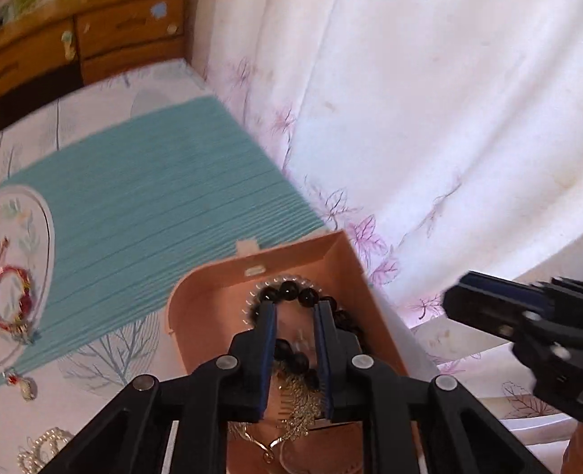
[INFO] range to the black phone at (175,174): Can't see any black phone
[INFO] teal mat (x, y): (146,221)
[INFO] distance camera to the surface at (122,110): 27.8 cm
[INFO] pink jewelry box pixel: (339,253)
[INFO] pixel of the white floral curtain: (438,109)
